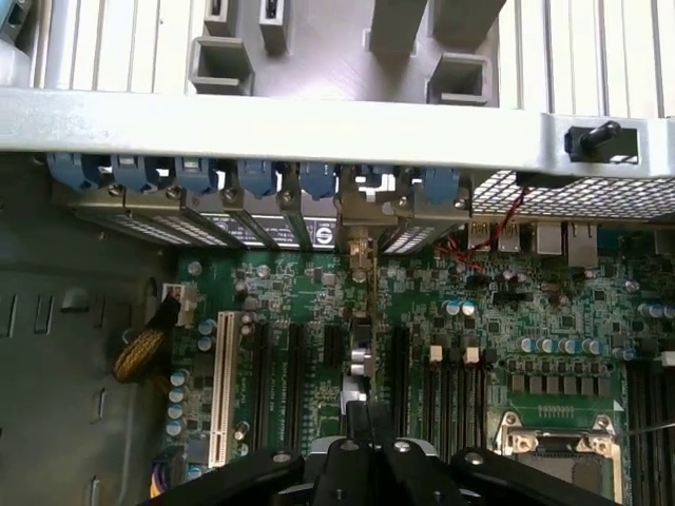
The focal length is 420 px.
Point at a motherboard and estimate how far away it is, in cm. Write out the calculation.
Position in the image: (521, 355)
Edge pixels: (173, 342), (661, 369)
Size in the image = √((661 − 173)² + (369 − 342)²) = 489 px
Physical size ≈ 29.2 cm
Depth = focal length × physical size ÷ size in the image = 420 × 29.2 ÷ 489 = 25.1 cm
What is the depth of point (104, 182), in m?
0.146
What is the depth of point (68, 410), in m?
0.164
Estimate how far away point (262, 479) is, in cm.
9.3
